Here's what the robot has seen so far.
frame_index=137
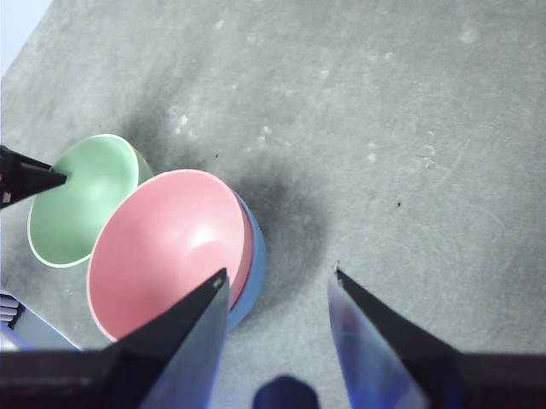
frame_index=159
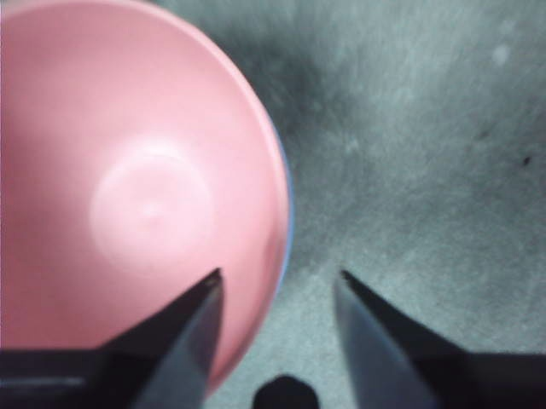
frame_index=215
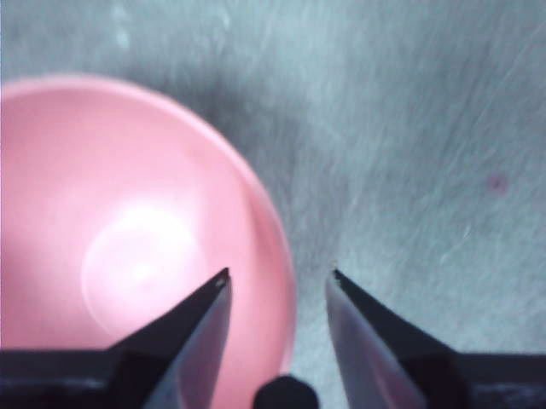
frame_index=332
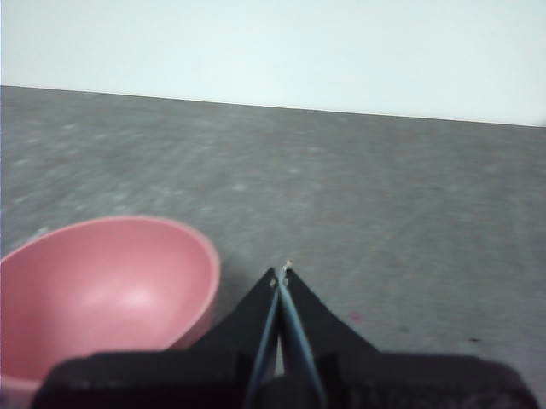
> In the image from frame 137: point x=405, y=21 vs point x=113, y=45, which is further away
Point x=113, y=45.
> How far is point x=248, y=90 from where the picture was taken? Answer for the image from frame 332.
775 millimeters.
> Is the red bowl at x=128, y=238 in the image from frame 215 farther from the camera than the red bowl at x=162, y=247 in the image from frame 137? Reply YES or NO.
NO.
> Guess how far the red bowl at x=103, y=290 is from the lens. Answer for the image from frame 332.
310 millimeters.
